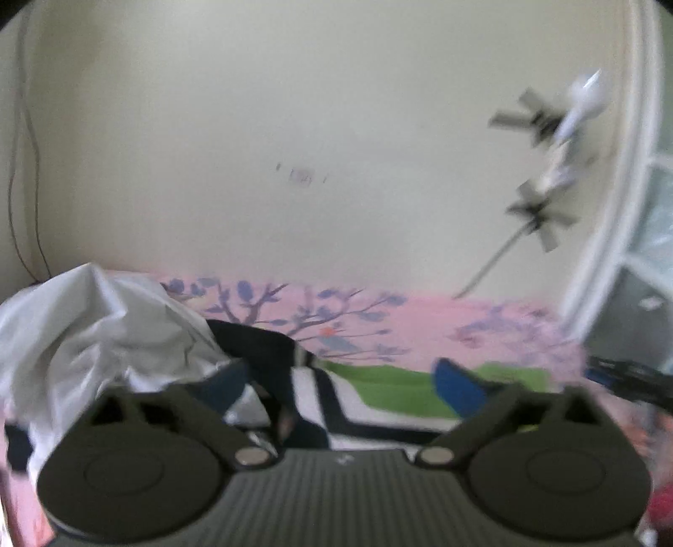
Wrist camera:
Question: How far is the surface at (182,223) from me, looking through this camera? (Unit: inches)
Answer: 18.2 in

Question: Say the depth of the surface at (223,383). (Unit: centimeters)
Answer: 11.4 cm

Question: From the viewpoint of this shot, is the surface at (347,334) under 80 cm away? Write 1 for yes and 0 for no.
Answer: 1

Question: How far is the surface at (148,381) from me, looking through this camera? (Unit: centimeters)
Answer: 21.8 cm

